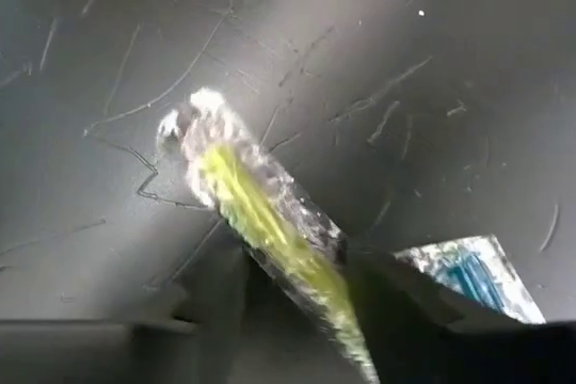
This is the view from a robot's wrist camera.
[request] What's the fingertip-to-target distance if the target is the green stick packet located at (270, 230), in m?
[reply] 0.027
